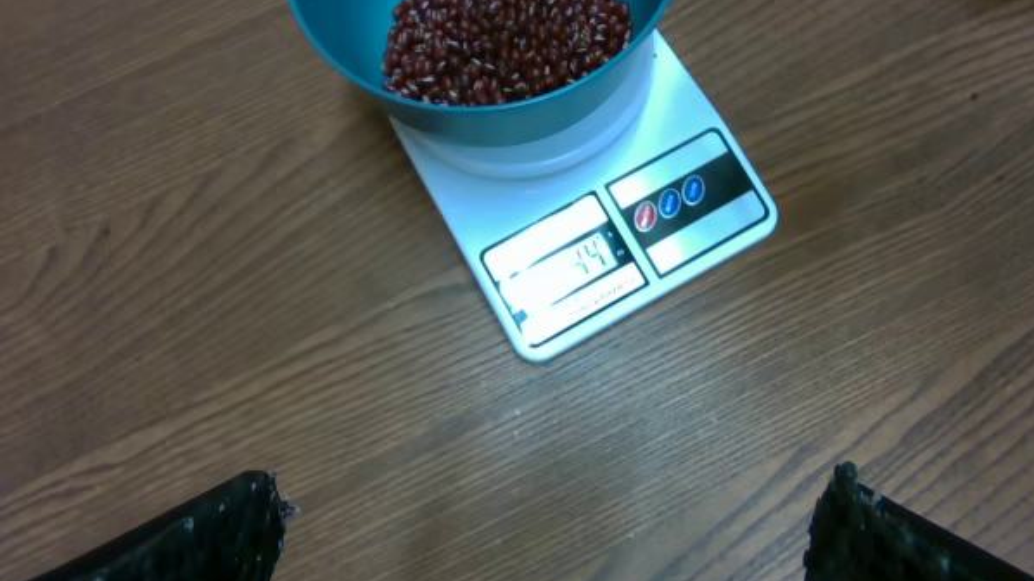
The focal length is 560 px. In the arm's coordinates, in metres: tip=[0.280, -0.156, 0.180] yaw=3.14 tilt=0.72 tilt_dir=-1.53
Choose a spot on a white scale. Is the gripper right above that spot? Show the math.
White scale: at (593, 215)
Spot straight below the gripper: (564, 476)
Error right in the image ~ 0.014 m
Error up in the image ~ 0.127 m
Image right, in the arm's axes = (cos(yaw), sin(yaw)) = (cos(3.14), sin(3.14)) = (-1.000, 0.002)
Image up, in the arm's axes = (-sin(yaw), cos(yaw)) = (-0.002, -1.000)
Move = error right * image right + error up * image up = 0.014 * (-1.000, 0.002) + 0.127 * (-0.002, -1.000) = (-0.014, -0.127) m
New position = tip + move = (0.280, -0.156) + (-0.014, -0.127) = (0.266, -0.283) m
Distance to move = sqrt((-0.014)**2 + (-0.127)**2) = 0.128 m
Lined up (within 0.02 m)? 0.128 >= 0.02, so no
